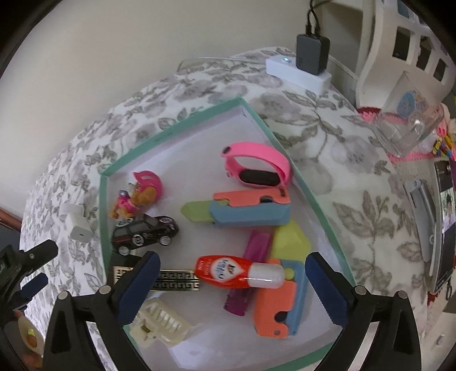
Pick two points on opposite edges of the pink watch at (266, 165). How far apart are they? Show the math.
Actual span ≈ 6.1 cm
Edges: (225, 162), (290, 167)
Apparent span = sqrt((290 - 225)^2 + (167 - 162)^2) = 65 px
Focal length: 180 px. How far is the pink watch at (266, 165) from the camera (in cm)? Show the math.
Distance from the camera = focal length * actual span / apparent span = 180 * 6.1 / 65 = 16.9 cm
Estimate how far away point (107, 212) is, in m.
0.199
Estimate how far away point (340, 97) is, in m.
0.213
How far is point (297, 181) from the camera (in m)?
0.157
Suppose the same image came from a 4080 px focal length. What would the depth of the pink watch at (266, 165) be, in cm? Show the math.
Distance from the camera = focal length * actual span / apparent span = 4080 * 6.1 / 65 = 382.9 cm
